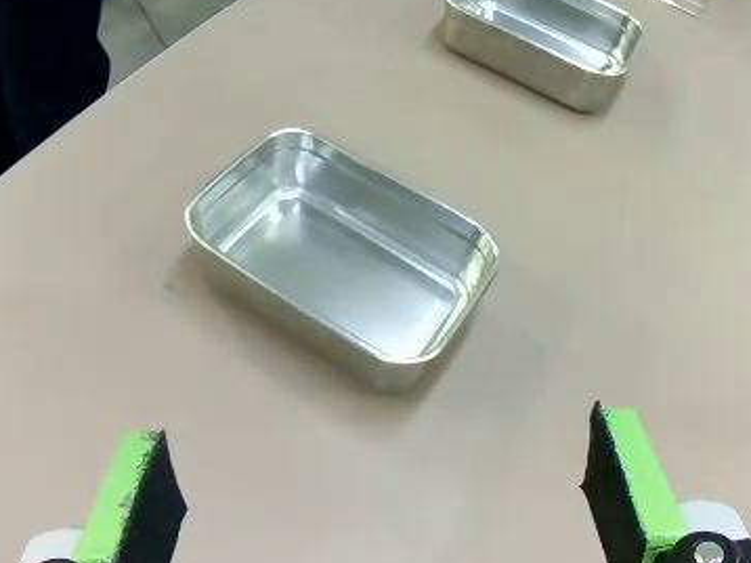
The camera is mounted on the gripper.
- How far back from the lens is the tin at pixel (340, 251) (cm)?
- The z-distance from the camera to the tin at pixel (340, 251) is 53.6 centimetres.
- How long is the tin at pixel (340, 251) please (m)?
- The longest visible dimension of the tin at pixel (340, 251) is 0.190 metres.
